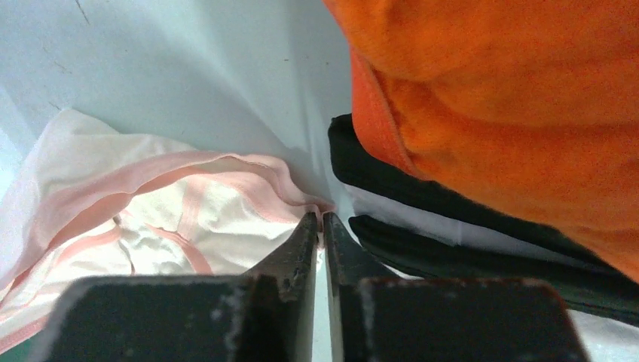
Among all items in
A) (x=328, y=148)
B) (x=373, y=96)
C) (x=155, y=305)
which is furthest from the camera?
(x=328, y=148)

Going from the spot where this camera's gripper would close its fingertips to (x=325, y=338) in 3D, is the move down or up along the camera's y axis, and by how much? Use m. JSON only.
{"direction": "down", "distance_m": 0.078}

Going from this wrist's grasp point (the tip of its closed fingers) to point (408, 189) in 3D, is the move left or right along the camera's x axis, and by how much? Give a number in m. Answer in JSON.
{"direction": "right", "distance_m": 0.025}

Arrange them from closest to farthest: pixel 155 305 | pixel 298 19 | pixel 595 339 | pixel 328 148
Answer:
pixel 155 305
pixel 595 339
pixel 298 19
pixel 328 148

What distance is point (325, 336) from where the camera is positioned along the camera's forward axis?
19.4 centimetres

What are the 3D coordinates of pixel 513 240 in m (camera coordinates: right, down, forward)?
(0.049, 0.015, 0.083)

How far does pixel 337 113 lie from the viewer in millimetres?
124

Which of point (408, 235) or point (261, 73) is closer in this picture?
point (408, 235)

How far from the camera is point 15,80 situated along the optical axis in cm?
18.3

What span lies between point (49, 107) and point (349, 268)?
20.3cm

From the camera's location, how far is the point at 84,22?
146 millimetres

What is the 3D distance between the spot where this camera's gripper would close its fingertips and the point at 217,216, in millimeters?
58

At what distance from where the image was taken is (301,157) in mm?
140

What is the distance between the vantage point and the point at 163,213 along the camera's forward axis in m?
0.185

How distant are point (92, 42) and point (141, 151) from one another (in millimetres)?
55

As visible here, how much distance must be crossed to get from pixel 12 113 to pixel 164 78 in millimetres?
134

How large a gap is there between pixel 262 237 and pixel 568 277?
0.127m

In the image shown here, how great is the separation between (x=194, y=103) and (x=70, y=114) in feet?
0.273

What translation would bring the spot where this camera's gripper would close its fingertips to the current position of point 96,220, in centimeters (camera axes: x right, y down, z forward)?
(-10.6, 0.1, 0.2)

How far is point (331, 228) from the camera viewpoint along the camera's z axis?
12.0 centimetres

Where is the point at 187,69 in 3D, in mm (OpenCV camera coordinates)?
(-58, -49, 139)

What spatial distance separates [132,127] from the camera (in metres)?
0.169

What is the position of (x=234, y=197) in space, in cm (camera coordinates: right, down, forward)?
(-4.3, 0.7, 15.8)

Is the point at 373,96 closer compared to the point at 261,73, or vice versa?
the point at 373,96

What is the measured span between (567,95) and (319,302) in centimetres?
16.3

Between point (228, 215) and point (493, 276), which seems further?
point (228, 215)

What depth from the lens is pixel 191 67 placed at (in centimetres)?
13.8
